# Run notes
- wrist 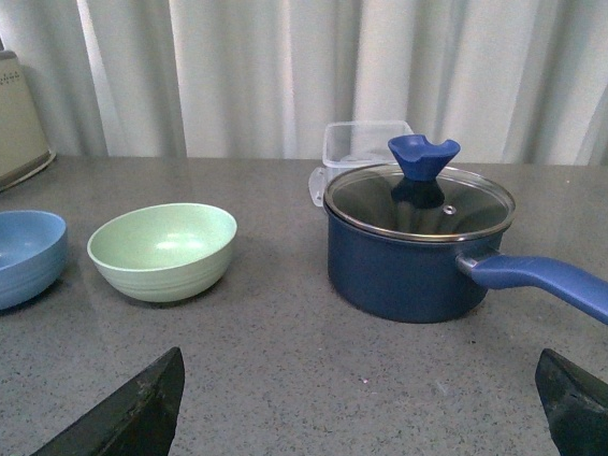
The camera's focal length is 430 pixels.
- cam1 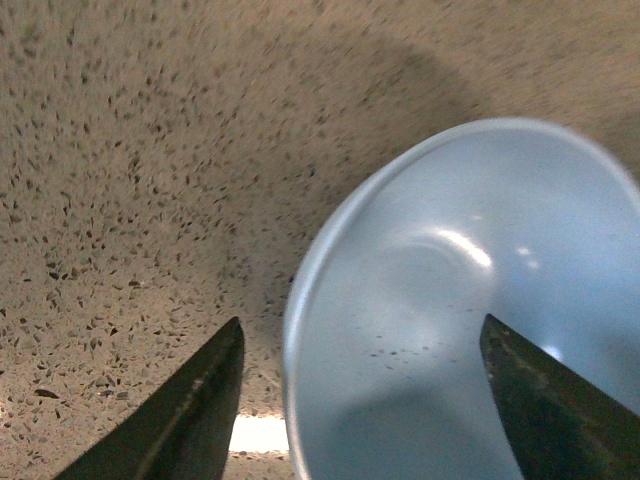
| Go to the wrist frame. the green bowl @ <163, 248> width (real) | 123 mm |
